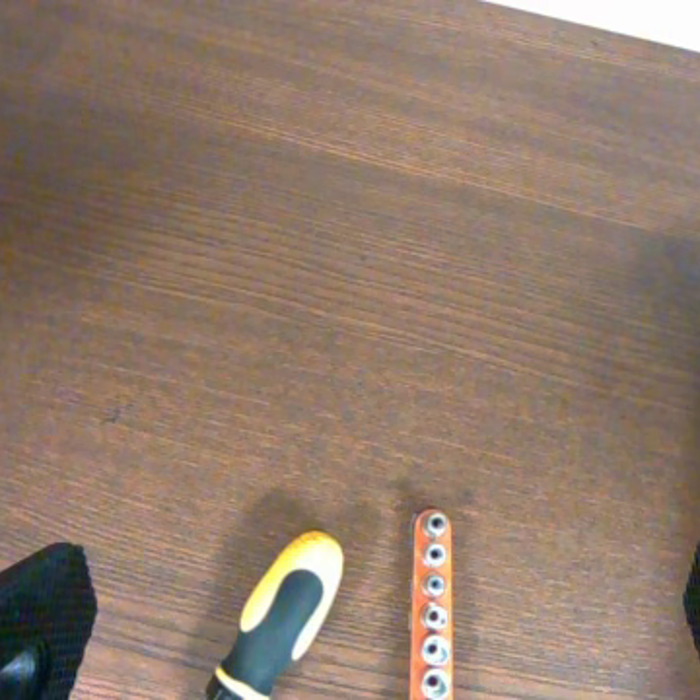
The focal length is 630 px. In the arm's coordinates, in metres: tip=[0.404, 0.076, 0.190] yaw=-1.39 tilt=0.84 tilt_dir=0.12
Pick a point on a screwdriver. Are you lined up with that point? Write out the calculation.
Screwdriver: pixel (280, 613)
Going straight down, the gripper lands at: (358, 592)
Gap right in the image ≈ -0.030 m
Gap up in the image ≈ -0.008 m
Image right, in the arm's axes = (cos(yaw), sin(yaw)) = (cos(-1.39), sin(-1.39)) = (0.180, -0.984)
Image up, in the arm's axes = (-sin(yaw), cos(yaw)) = (0.984, 0.180)
Move = gap right × image right + gap up × image up = -0.030 × (0.180, -0.984) + (-0.008) × (0.984, 0.180) = (-0.013, 0.028) m
New position = tip + move = (0.404, 0.076) + (-0.013, 0.028) = (0.391, 0.104) m
Distance to move = √((-0.013)² + 0.028²) = 0.031 m
Lined up (within 0.02 m)? 0.031 ≥ 0.02, so no
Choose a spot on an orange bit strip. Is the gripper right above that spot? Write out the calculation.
Orange bit strip: pixel (432, 603)
Going straight down, the gripper lands at: (358, 592)
Gap right in the image ≈ 0.031 m
Gap up in the image ≈ -0.004 m
Image right, in the arm's axes = (cos(yaw), sin(yaw)) = (cos(-1.39), sin(-1.39)) = (0.180, -0.984)
Image up, in the arm's axes = (-sin(yaw), cos(yaw)) = (0.984, 0.180)
Move = gap right × image right + gap up × image up = 0.031 × (0.180, -0.984) + (-0.004) × (0.984, 0.180) = (0.002, -0.031) m
New position = tip + move = (0.404, 0.076) + (0.002, -0.031) = (0.406, 0.045) m
Distance to move = √(0.002² + (-0.031)²) = 0.031 m
Lined up (within 0.02 m)? 0.031 ≥ 0.02, so no
